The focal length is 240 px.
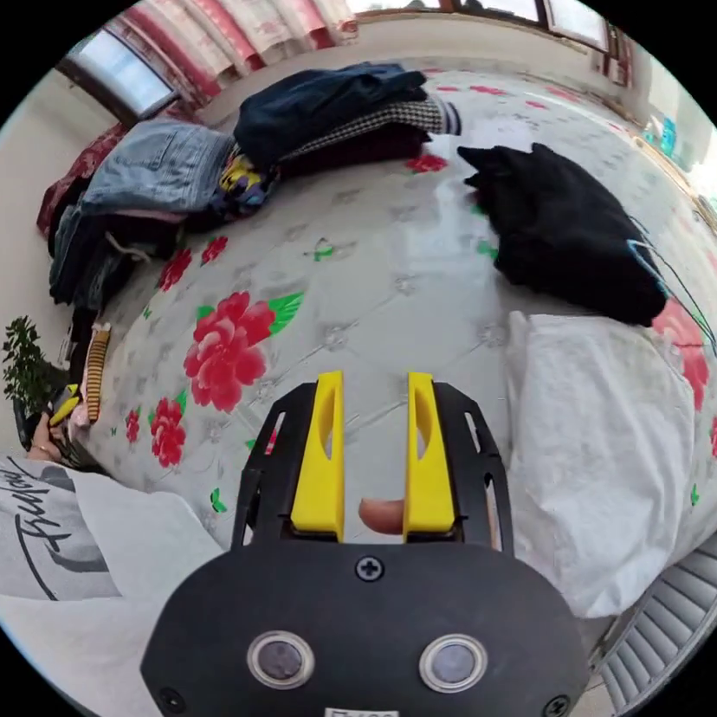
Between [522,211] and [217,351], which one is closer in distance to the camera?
[522,211]

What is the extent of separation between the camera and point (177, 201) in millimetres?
408

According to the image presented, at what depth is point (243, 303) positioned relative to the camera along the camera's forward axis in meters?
0.388

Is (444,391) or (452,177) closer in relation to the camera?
(444,391)

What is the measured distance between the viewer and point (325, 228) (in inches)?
15.41

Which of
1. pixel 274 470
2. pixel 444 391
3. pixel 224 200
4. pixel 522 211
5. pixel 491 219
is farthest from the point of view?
pixel 224 200

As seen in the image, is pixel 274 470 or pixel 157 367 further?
pixel 157 367

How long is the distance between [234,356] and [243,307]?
0.087 metres

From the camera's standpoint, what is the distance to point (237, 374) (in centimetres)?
34.4

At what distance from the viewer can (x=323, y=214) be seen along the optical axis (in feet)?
1.332

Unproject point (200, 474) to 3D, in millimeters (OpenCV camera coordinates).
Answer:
(-255, 179, 312)

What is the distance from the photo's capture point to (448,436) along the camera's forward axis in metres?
0.079

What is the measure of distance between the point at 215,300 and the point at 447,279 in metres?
0.408

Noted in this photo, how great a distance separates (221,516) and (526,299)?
20.69 inches

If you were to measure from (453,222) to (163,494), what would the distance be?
668 millimetres

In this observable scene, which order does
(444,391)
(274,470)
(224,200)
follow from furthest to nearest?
1. (224,200)
2. (444,391)
3. (274,470)

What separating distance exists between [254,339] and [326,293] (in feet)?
0.431

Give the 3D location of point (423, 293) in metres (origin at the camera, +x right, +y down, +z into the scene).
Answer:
(0.084, -0.085, 0.303)

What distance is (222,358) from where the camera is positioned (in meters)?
0.365

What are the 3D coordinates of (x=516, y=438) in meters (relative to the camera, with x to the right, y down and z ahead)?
(0.174, 0.085, 0.223)

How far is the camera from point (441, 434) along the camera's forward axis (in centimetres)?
8.0

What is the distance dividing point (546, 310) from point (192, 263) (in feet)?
2.344

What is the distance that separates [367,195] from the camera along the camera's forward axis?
0.394 m
